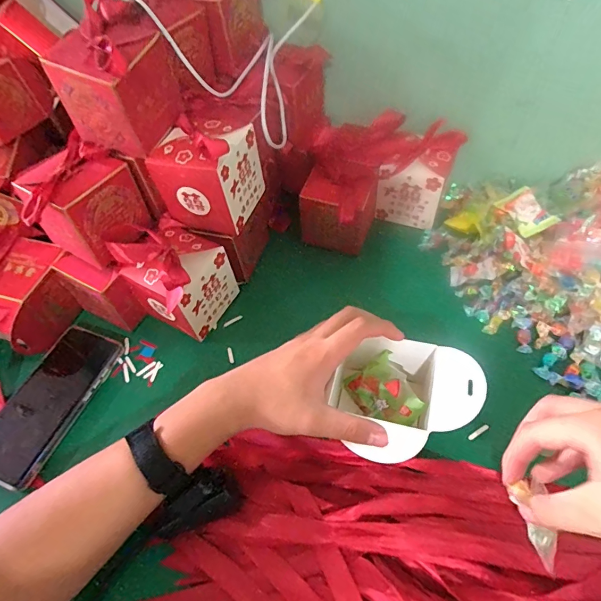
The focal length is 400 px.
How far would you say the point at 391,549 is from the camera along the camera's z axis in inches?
12.67

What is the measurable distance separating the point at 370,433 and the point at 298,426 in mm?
57

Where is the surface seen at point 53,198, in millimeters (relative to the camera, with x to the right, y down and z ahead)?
(-234, -97, 383)

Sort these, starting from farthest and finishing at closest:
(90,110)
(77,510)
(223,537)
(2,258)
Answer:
(2,258), (90,110), (223,537), (77,510)

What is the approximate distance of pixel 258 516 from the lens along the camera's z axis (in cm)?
34.5

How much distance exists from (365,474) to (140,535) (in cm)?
19.8

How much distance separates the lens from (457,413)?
12.47 inches

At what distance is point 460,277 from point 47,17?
0.722m

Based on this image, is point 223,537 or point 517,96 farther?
point 517,96

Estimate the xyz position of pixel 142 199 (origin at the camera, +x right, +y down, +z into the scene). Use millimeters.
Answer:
(-173, -110, 441)

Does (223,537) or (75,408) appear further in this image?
(75,408)

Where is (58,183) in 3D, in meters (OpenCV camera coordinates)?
(-0.233, -0.112, 0.389)

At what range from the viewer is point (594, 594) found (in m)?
0.295

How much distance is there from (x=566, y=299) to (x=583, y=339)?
48 millimetres

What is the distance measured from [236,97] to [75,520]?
438 millimetres

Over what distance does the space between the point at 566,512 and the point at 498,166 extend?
439 mm

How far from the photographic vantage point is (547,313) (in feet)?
1.468

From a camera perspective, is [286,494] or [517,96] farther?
[517,96]

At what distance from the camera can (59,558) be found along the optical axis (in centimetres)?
30.5

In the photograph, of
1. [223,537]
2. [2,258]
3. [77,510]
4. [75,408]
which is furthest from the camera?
[2,258]

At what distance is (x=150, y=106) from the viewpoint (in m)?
0.385

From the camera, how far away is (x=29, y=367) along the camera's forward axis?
45.8 centimetres

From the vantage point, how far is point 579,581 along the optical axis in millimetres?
300
